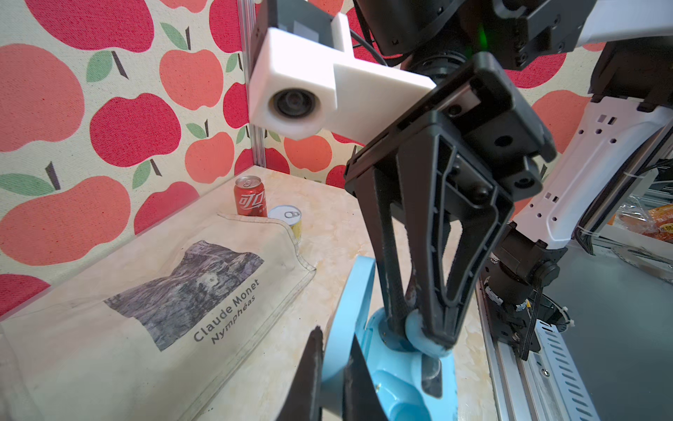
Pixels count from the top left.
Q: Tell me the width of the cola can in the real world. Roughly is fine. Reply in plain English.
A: Around 6 centimeters, I'd say.
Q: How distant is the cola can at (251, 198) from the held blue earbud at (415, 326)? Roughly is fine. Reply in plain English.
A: It comes to 47 centimeters.
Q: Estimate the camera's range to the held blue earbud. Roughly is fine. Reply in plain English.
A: That's 9 centimeters.
